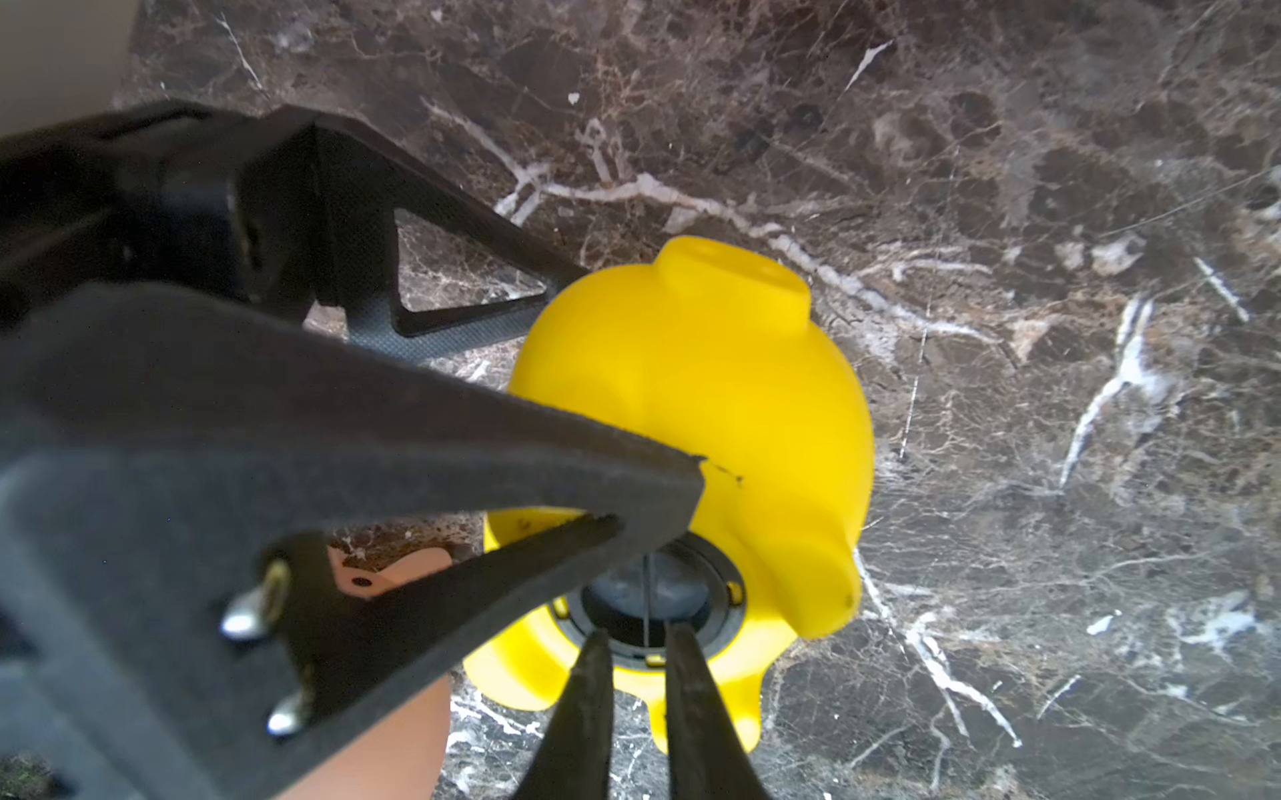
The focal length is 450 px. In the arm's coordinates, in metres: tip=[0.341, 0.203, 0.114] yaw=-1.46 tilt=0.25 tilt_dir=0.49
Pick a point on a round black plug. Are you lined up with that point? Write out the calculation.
Round black plug: pixel (644, 589)
Where the gripper would land: (646, 610)
Gap right in the image ≈ 0.000 m
Gap up in the image ≈ 0.007 m
Image right, in the arm's axes = (cos(yaw), sin(yaw)) = (cos(-1.46), sin(-1.46)) = (0.111, -0.994)
Image up, in the arm's axes = (-sin(yaw), cos(yaw)) = (0.994, 0.111)
Move = gap right × image right + gap up × image up = 0.000 × (0.111, -0.994) + 0.007 × (0.994, 0.111) = (0.007, 0.001) m
New position = tip + move = (0.341, 0.203) + (0.007, 0.001) = (0.348, 0.204) m
Length of the move = √(0.007² + 0.001²) = 0.007 m
Lined up (within 0.02 m)? 0.007 < 0.02, so yes
